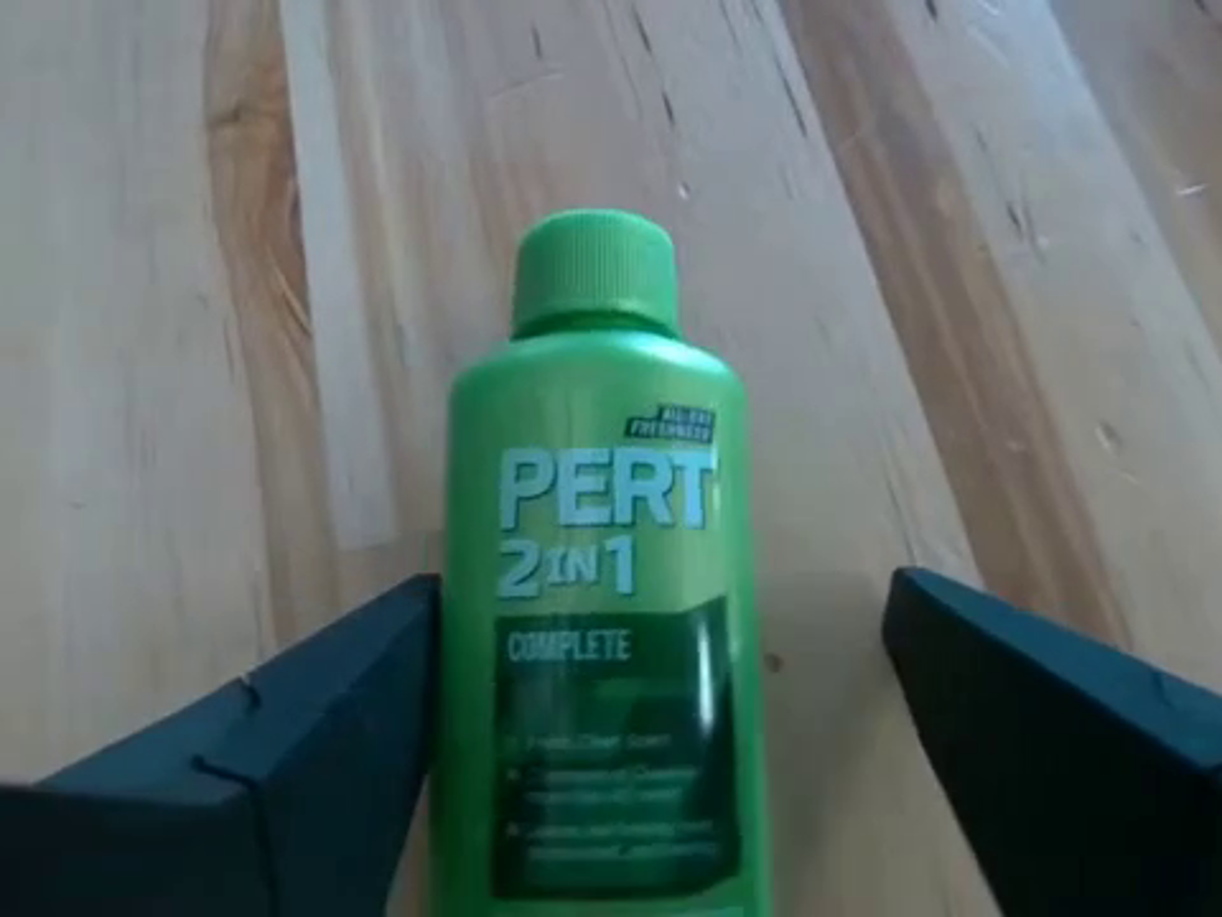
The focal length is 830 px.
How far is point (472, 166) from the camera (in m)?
0.131
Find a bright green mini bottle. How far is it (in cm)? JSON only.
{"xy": [599, 775], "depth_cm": 8.1}
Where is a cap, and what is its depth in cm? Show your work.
Pixel: (594, 253)
Opposite edges: (518, 271), (675, 271)
Span in pixels = 675 − 518 = 157 px
Physical span ≈ 2.0 cm
Depth = focal length × physical span / span in pixels = 830 × 2.0 / 157 = 10.6 cm
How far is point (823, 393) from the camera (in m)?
0.117
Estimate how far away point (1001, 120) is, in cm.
12.8
